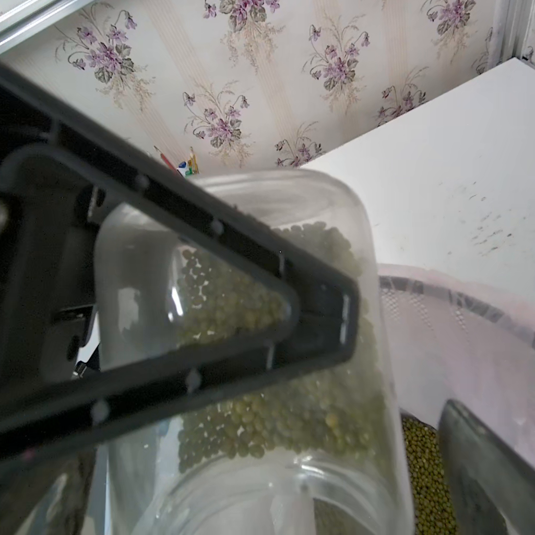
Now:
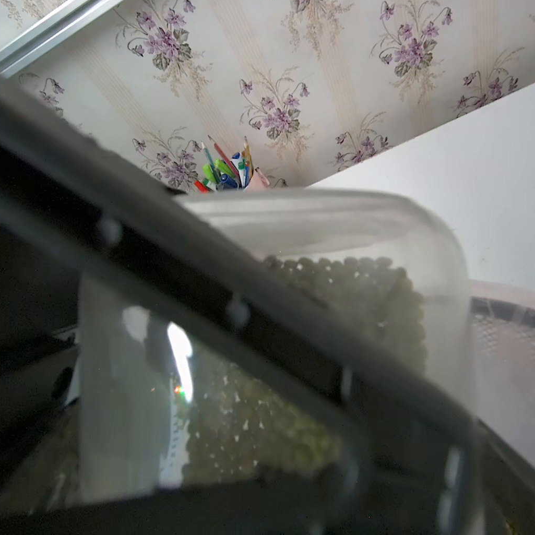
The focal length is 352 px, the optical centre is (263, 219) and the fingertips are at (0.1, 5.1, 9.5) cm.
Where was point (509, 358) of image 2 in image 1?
[408, 319]
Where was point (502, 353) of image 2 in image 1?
[403, 316]
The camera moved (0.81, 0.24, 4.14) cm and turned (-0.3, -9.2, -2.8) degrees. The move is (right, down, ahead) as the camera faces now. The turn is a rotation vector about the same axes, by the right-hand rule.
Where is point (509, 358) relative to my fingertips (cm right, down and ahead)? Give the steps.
Same point in image 1: (408, 319)
Lens distortion: small
Corrected for the turn = (408, 319) rotated by (0.3, 9.2, 2.8) degrees = (473, 334)
Shift in x = 473 - 509 = -36 px
Pixels from centre = 473 - 263 = 210 px
Depth = (focal length × move right - pixels from centre × move ahead) / shift = (352 × 0.81 - 210 × 4.14) / (-36) = (285.12 - 869.4) / (-36) = -584.28 / (-36) = 16.2 cm
Right of the camera ≈ 11.4 cm
Down from the camera ≈ 6.0 cm
Offset = (right, down, depth) - fingertips = (11.4, 6.0, 16.2) - (0.1, 5.1, 9.5) = (11.3, 0.9, 6.7) cm
Would closing now pinch that exact spot? no
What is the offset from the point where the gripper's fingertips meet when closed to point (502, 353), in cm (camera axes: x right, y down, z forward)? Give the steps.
Same point in image 1: (403, 316)
Lens distortion: small
Corrected for the turn = (403, 316) rotated by (0.3, 9.2, 2.8) degrees = (468, 331)
Shift in x = 468 - 502 = -34 px
Pixels from centre = 468 - 263 = 205 px
Depth = (focal length × move right - pixels from centre × move ahead) / shift = (352 × 0.81 - 205 × 4.14) / (-34) = (285.12 - 848.7) / (-34) = -563.58 / (-34) = 16.6 cm
Right of the camera ≈ 11.3 cm
Down from the camera ≈ 5.9 cm
Offset = (right, down, depth) - fingertips = (11.3, 5.9, 16.6) - (0.1, 5.1, 9.5) = (11.2, 0.8, 7.1) cm
Would closing now pinch that exact spot? no
